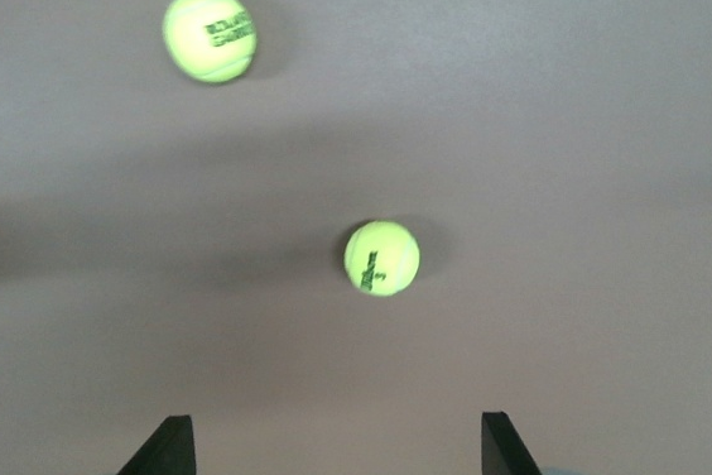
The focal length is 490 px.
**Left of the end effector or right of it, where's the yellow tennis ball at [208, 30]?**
left

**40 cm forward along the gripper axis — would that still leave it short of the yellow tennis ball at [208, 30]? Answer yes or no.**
no

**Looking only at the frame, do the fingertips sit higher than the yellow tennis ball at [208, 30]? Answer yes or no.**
no

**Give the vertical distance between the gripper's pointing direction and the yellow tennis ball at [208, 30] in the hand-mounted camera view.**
up 19.6 cm

